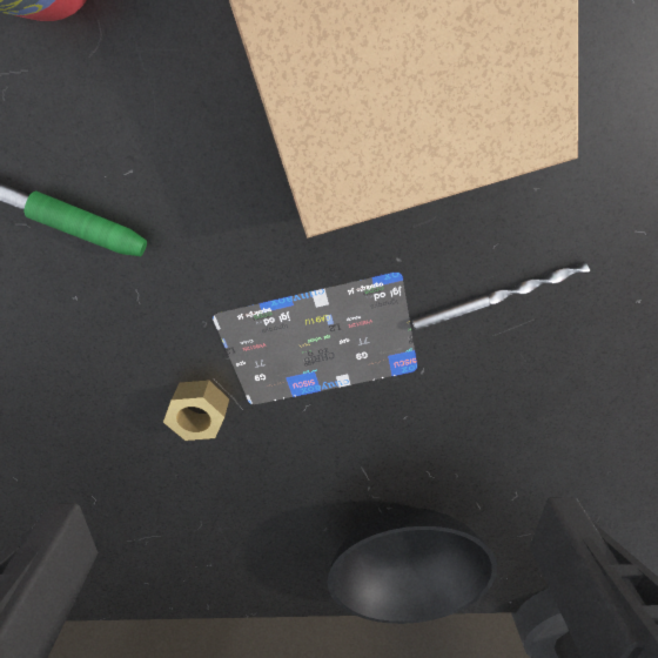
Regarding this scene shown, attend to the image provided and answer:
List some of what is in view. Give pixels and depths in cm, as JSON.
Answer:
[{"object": "nut", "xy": [193, 420], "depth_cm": 21.4}, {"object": "plug", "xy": [74, 221], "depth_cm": 15.9}, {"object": "card", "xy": [320, 338], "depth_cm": 19.8}]

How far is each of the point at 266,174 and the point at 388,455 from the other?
0.161 metres

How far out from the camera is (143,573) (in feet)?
0.946

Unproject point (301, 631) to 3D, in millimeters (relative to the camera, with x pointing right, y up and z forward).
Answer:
(-36, -392, 552)

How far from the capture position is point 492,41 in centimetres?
12.0

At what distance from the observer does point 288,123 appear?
0.129m

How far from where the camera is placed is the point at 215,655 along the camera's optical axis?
0.527 m

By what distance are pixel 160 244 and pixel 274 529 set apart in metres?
0.189

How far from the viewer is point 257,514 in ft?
0.854

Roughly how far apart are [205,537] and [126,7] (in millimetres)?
271

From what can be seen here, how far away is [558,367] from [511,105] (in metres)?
0.133

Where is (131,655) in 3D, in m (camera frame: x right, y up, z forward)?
(-0.244, -0.402, 0.525)

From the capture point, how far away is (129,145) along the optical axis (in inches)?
6.11

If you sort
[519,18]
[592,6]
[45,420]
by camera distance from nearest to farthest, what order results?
[519,18] → [592,6] → [45,420]

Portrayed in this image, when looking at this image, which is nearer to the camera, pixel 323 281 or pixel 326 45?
pixel 326 45

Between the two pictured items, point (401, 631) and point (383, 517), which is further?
point (401, 631)

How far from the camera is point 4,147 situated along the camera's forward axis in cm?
15.4

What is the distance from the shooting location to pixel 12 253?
0.572ft
